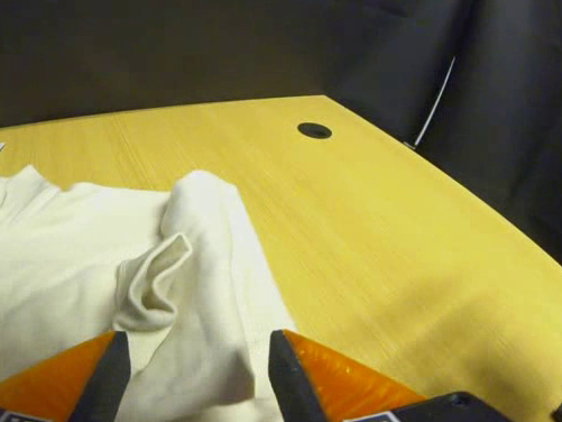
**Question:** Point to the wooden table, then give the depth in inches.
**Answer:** <414, 260>, 13.9 inches

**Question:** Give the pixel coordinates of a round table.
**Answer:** Not in frame

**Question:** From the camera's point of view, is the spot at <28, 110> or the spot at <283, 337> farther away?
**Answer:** spot at <28, 110>

